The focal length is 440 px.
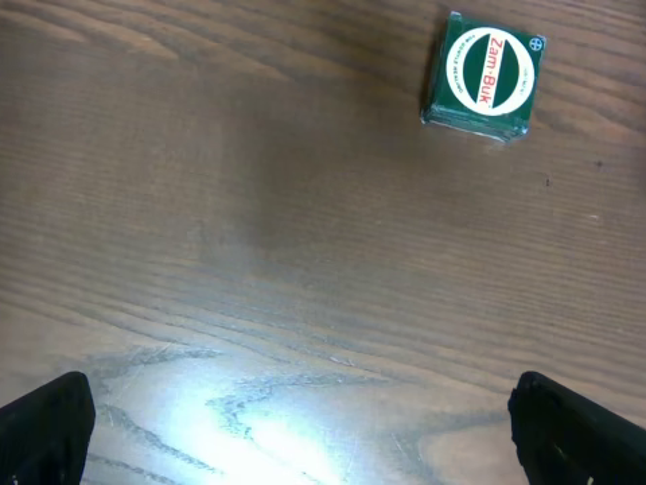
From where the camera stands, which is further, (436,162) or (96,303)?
(436,162)

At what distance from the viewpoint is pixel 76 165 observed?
0.897 ft

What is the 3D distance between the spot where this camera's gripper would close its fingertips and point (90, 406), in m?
0.047

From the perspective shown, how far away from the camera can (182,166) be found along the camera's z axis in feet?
0.916

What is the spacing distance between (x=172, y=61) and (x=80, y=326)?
0.598 feet

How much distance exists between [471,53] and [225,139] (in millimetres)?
163

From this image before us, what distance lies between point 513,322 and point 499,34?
182 millimetres

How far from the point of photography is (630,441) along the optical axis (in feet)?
0.216

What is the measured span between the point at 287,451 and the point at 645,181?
29.7 centimetres

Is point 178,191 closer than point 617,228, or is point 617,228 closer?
point 178,191

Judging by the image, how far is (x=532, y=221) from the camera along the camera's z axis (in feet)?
0.971

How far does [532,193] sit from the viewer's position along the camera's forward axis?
297mm

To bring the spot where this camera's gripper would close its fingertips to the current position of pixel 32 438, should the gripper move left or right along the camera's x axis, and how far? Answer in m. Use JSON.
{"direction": "left", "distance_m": 0.046}

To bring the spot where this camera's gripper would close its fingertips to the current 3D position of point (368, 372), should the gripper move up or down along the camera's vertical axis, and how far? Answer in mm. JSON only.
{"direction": "down", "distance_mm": 49}

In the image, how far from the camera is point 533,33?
30.6 cm

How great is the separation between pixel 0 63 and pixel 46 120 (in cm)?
4.9

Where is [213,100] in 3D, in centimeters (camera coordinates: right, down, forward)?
(-7.3, -9.3, 28.4)

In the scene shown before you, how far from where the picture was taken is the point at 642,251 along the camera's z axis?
0.301 meters

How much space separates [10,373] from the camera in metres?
0.261

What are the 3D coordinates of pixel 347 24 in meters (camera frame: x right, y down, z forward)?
(0.016, -0.146, 0.295)

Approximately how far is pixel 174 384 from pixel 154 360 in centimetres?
2.0

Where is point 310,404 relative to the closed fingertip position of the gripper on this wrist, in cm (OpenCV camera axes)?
(-0.2, 6.9, 18.1)

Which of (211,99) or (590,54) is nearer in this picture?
(211,99)

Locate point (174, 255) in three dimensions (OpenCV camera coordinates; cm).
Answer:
(-9.5, 0.8, 27.5)

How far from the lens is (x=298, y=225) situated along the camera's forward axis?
28.3cm
